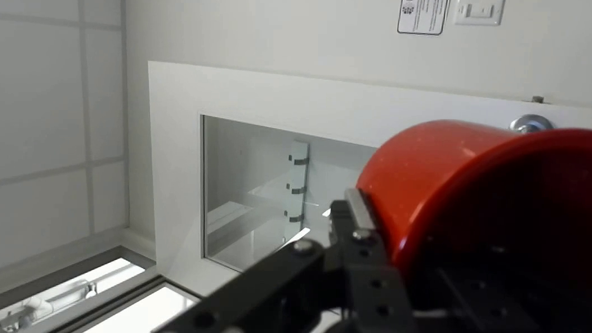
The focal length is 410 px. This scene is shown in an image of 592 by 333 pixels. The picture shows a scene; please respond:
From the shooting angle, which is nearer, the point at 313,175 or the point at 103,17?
the point at 313,175

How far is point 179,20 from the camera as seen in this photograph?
1.905 metres

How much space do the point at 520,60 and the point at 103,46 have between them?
6.012 feet

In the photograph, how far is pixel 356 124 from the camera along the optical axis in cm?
129.4

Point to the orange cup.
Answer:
(425, 168)

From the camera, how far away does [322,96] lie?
52.84 inches

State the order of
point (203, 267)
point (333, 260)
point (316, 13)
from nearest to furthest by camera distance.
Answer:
1. point (333, 260)
2. point (316, 13)
3. point (203, 267)

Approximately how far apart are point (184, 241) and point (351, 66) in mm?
1100

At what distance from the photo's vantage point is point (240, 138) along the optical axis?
6.092 ft

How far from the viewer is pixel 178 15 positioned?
75.00 inches

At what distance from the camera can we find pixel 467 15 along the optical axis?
125.4 cm

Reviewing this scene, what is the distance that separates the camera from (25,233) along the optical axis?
196.1cm

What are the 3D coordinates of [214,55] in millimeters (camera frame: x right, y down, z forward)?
(-361, -494, 1822)

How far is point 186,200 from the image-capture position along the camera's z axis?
72.24 inches

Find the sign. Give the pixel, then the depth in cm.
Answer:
(425, 1), 131.2 cm

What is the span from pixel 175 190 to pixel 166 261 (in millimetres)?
391

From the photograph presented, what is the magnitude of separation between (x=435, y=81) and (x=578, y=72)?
380mm

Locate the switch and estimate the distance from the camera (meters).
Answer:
[479, 12], 1.234 meters

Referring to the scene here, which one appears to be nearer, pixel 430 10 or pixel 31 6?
pixel 430 10

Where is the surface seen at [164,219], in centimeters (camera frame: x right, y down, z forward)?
(-62.8, 25.4, 194.4)
